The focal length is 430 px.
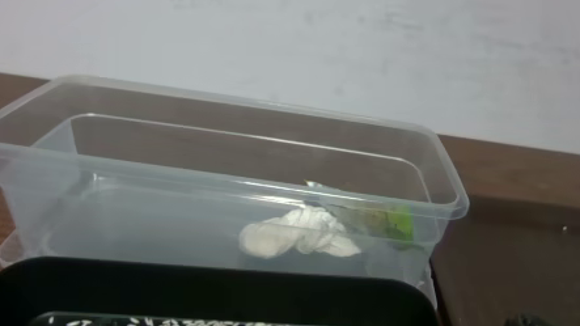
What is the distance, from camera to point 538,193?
48.7cm

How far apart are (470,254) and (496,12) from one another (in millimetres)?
323

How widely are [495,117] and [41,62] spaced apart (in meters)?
0.629

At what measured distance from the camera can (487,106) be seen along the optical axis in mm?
579

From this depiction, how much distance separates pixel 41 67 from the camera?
60.3cm

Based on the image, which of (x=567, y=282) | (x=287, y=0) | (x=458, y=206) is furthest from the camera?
(x=287, y=0)

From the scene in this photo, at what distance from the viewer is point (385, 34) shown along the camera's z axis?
1.791 ft

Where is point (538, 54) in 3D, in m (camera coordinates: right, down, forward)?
(0.323, -0.141, 0.541)

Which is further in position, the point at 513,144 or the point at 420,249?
the point at 513,144

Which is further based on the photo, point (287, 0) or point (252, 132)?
point (287, 0)

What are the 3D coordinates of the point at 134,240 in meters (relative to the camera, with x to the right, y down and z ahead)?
(-0.104, 0.052, 0.288)

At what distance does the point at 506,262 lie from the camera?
365 mm

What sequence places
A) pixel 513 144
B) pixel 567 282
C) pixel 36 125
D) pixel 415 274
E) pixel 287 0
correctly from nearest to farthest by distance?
pixel 415 274
pixel 36 125
pixel 567 282
pixel 287 0
pixel 513 144

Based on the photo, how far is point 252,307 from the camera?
0.277 metres

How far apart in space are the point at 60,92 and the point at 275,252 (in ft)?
0.695

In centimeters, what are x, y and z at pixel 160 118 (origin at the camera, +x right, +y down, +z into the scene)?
(-11.1, -3.8, 37.4)

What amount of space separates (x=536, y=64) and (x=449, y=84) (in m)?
0.113

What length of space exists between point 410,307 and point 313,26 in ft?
1.272

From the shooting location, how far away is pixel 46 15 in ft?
1.869

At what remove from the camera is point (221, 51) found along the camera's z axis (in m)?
0.573

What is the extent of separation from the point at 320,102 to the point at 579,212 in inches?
13.38

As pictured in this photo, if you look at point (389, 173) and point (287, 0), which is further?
point (287, 0)

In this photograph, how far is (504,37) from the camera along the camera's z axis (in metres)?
0.535
